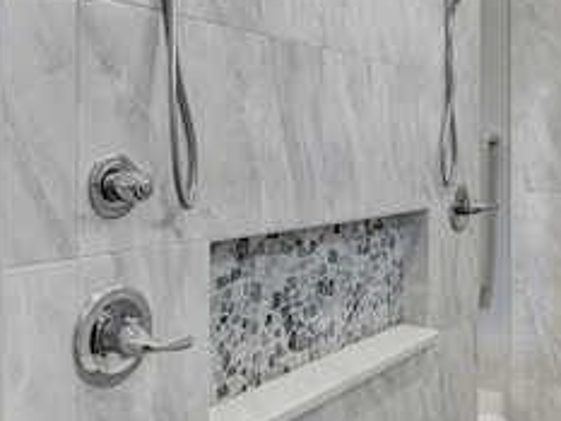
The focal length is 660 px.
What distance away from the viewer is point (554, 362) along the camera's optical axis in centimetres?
321

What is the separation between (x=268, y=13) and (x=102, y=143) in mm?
558

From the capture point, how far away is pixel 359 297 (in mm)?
2035

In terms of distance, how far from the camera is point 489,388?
3.35 metres

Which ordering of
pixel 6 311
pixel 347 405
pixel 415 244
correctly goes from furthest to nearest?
1. pixel 415 244
2. pixel 347 405
3. pixel 6 311

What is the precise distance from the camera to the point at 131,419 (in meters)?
1.18

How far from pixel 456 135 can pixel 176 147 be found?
1.38 metres

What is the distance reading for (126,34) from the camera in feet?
3.60

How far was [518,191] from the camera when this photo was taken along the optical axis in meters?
3.22

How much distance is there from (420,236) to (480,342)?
1.37 meters

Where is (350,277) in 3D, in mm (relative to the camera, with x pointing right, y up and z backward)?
(188, -188, -1986)

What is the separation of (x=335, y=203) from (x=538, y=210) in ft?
5.88

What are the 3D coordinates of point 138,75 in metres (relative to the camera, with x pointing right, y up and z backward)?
(-0.26, 0.24, -1.13)

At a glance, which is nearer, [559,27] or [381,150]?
[381,150]

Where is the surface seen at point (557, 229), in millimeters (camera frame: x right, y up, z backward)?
(1202, -67, -3153)

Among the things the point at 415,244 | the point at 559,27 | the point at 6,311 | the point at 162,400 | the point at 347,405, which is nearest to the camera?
the point at 6,311

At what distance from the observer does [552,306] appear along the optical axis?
10.5ft

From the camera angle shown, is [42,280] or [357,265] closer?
[42,280]

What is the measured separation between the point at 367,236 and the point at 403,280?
277mm

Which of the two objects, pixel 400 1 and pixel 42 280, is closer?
pixel 42 280

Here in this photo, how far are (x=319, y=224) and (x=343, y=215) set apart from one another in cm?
12

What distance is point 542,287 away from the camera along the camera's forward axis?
3.21 m

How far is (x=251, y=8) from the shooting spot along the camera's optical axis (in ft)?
4.55
